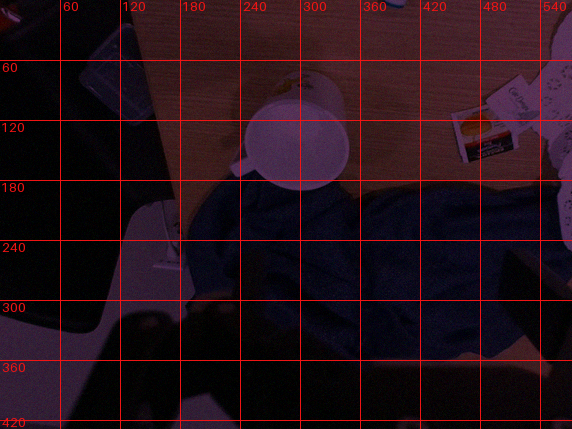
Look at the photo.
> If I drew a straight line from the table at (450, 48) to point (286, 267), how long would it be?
28.8 centimetres
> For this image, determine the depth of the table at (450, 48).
40.0 centimetres
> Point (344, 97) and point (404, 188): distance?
13.7 centimetres
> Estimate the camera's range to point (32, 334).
83.6 centimetres
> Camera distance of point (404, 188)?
51.3 centimetres
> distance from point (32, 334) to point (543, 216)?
87.0 centimetres
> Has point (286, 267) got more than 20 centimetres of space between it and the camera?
yes
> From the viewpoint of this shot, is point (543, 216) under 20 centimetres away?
no
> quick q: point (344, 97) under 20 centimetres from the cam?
no
